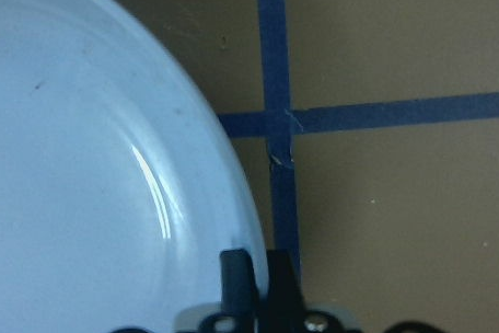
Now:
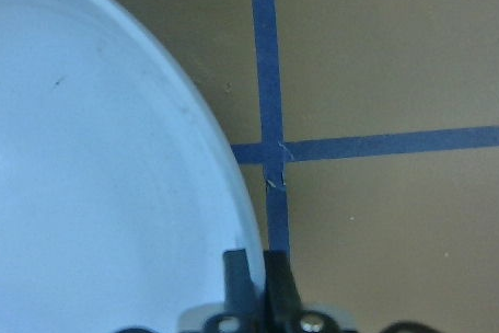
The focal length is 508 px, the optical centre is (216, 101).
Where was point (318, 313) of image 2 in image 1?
on the gripper
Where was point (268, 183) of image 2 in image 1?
[273, 160]
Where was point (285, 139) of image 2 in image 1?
[292, 106]
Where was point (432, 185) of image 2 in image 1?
[470, 161]
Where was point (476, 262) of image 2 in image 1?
out of view
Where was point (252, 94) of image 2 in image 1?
[252, 52]
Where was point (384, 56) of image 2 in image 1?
[414, 3]
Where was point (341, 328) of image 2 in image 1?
on the gripper
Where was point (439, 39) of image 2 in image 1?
out of view
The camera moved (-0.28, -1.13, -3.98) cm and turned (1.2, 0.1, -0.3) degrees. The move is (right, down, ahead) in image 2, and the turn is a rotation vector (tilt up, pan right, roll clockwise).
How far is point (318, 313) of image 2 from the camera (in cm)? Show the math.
Same point in image 1: it moves with the camera, so can't triangulate
Depth ≈ 11.7 cm
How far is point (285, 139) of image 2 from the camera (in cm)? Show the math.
Same point in image 1: (292, 106)
Lens distortion: small
With the camera's turn undone = (292, 106) rotated by (-1.2, -0.1, 0.3) degrees = (291, 117)
Shift in y = 117 − 139 = -22 px
Pixels from centre = 117 − 101 = 16 px
Depth = (focal length × move down − pixels from centre × move ahead) ÷ shift = (508 × (-1.13) − 16 × (-3.98)) ÷ (-22) = (-574.04 − (-63.68)) ÷ (-22) = -510.36 ÷ (-22) = 23.2 cm
